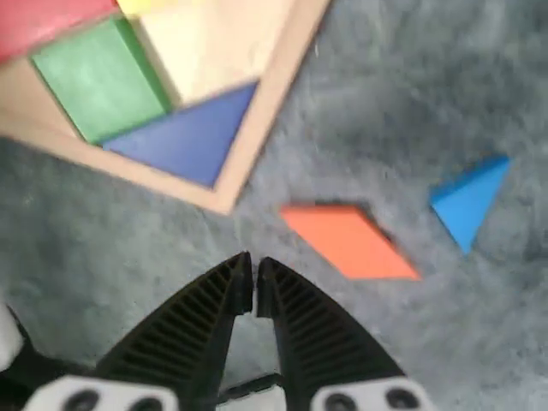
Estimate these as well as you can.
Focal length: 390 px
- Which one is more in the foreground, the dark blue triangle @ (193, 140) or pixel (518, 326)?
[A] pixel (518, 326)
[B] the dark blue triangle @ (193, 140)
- B
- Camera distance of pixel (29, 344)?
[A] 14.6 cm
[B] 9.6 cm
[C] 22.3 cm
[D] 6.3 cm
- C
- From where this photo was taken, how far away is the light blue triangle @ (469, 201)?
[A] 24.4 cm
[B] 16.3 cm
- B
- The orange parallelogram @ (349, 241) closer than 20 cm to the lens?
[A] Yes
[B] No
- A
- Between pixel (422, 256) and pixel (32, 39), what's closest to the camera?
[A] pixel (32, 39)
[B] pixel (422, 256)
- A
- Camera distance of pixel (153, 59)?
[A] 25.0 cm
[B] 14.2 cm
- B
